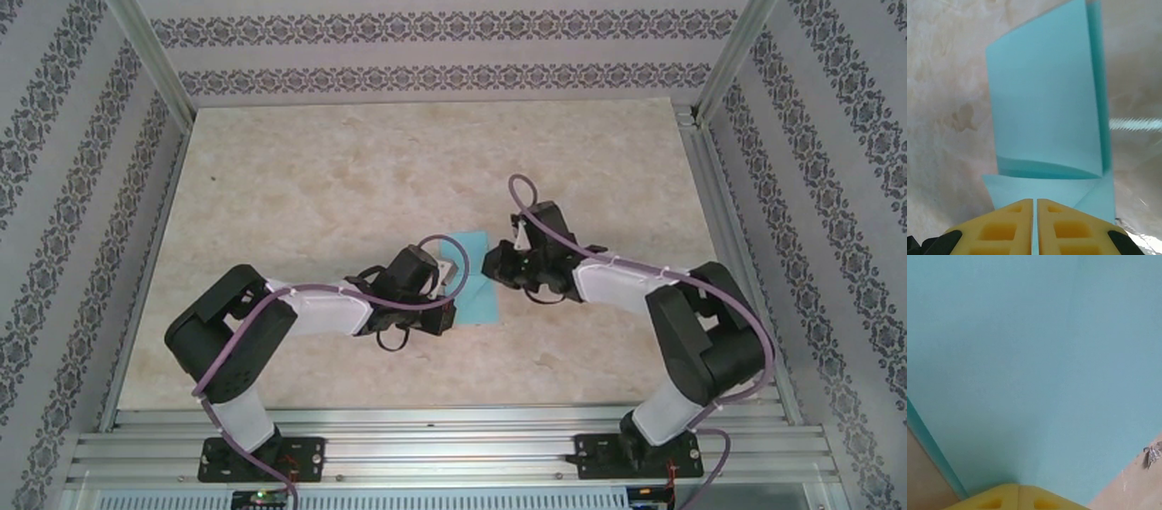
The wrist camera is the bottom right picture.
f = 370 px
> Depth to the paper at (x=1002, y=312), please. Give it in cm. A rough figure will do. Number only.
10
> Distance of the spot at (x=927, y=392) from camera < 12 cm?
Yep
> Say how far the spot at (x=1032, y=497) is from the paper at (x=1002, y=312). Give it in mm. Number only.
46
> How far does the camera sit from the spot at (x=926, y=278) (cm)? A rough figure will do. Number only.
9
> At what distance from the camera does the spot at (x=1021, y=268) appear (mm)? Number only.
98
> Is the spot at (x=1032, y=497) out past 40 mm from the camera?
Yep
